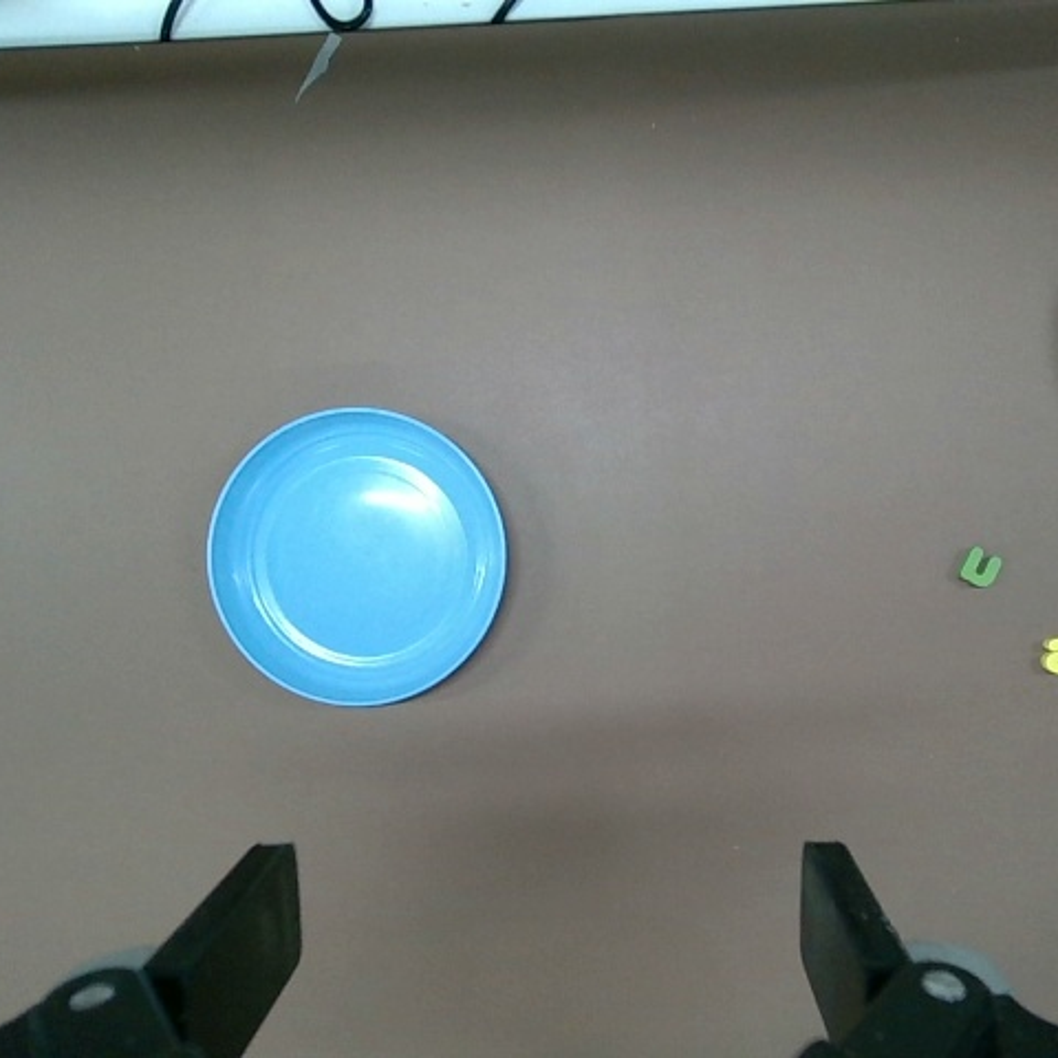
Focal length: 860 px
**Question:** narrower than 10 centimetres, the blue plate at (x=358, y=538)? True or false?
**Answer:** False

